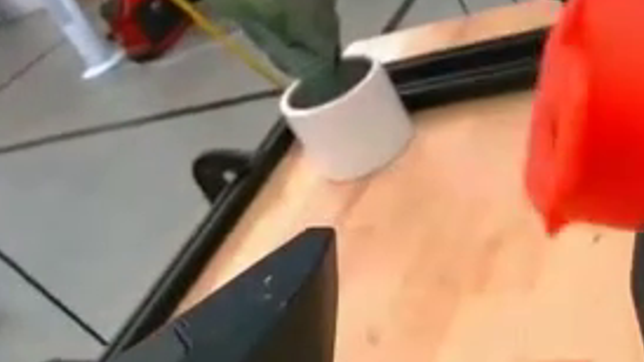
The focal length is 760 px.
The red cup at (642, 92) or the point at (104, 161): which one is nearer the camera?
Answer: the red cup at (642, 92)
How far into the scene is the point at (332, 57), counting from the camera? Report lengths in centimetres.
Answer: 64.0 cm
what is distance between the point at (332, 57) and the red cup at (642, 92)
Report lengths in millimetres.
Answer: 470 mm
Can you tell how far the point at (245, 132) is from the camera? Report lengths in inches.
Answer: 123.7 in
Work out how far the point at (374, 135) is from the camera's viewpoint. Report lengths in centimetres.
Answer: 64.0 cm
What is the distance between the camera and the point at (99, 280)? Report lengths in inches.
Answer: 107.4 in
